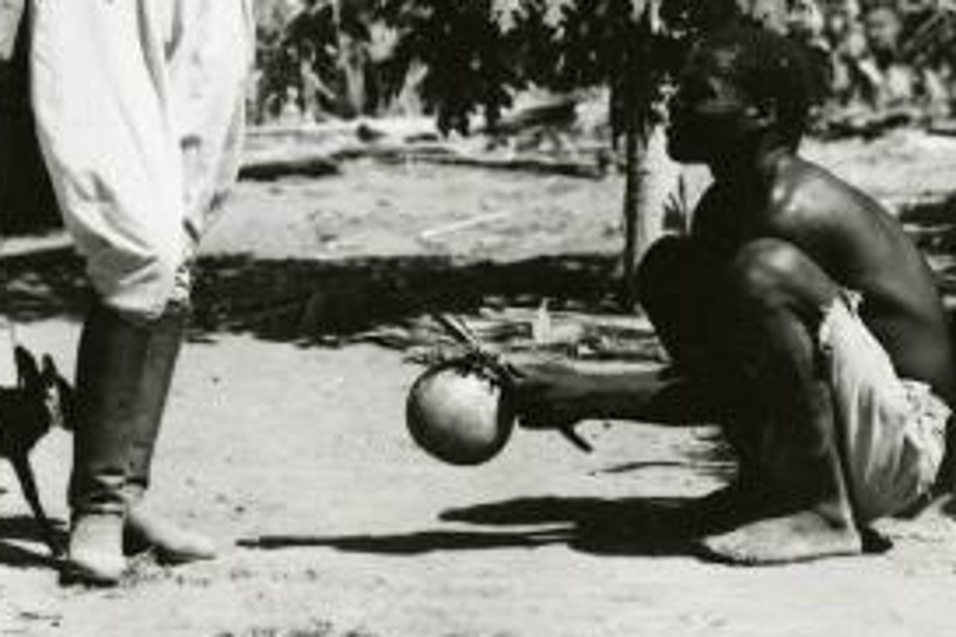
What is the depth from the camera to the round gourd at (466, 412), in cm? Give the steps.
Opposite edges: (404, 412), (515, 412)
Physical size across the view ≈ 19.6 cm
Size in the image = 515 - 404 = 111 px
Focal length ≈ 2300 px
Depth = focal length * physical size / size in the image = 2300 * 19.6 / 111 = 406.1 cm
